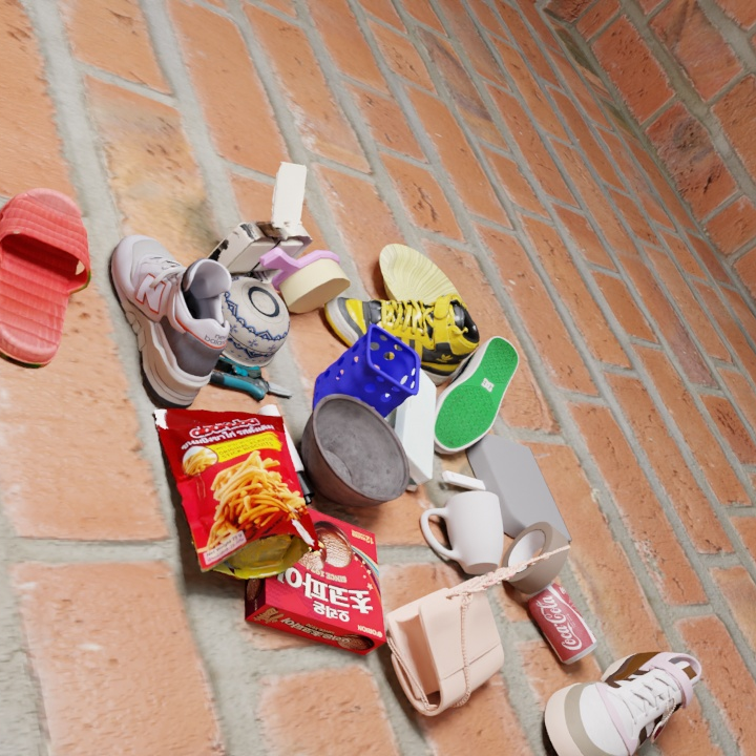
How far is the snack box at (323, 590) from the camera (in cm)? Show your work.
Edges: (315, 509), (315, 641)
Real span ≈ 13.9 cm
Span in pixels = 641 - 509 = 132 px
Focal length ≈ 960 px
Distance from the camera = focal length · real span / span in pixels = 960 · 13.9 / 132 = 101.1 cm
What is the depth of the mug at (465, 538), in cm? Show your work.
Edges: (471, 490), (471, 575)
Real span ≈ 10.8 cm
Span in pixels = 575 - 490 = 85 px
Distance from the camera = focal length · real span / span in pixels = 960 · 10.8 / 85 = 122.0 cm
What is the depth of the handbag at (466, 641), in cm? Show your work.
Edges: (385, 619), (570, 547)
Real span ≈ 21.1 cm
Span in pixels = √((570 - 385)² + (619 - 547)²) = 199 px
Distance from the camera = focal length · real span / span in pixels = 960 · 21.1 / 199 = 101.8 cm
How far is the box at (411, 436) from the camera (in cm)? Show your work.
Edges: (420, 369), (415, 488)
Real span ≈ 15.9 cm
Span in pixels = √((420 - 415)² + (488 - 369)²) = 119 px
Distance from the camera = focal length · real span / span in pixels = 960 · 15.9 / 119 = 128.3 cm
